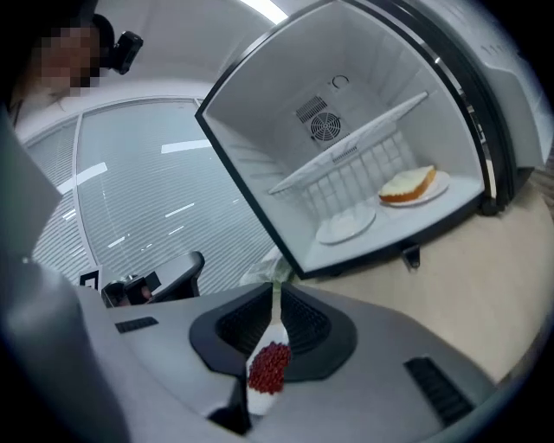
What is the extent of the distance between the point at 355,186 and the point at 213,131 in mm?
389

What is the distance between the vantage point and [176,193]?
26.23 inches

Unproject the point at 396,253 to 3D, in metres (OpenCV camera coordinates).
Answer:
(0.222, 0.063, 0.188)

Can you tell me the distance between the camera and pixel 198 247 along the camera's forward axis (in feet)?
2.17

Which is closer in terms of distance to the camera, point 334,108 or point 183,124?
point 334,108

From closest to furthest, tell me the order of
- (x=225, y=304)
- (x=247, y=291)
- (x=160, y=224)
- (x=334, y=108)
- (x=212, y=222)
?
(x=225, y=304) < (x=247, y=291) < (x=334, y=108) < (x=160, y=224) < (x=212, y=222)

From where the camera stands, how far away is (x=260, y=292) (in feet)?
0.29

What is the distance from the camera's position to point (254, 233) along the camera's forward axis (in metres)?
0.94

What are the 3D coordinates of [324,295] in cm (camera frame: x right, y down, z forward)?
(3.2, 5.2, 7.9)

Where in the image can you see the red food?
(268, 368)

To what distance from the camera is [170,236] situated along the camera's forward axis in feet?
1.90

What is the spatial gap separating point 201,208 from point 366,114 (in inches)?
35.12

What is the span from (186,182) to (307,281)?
88.1cm

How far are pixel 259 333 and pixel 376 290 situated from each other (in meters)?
0.19

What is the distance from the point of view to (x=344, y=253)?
0.23 m

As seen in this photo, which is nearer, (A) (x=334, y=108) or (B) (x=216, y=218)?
(A) (x=334, y=108)

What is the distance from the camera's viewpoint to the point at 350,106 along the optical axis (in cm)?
26.5

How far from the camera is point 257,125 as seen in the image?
354 mm
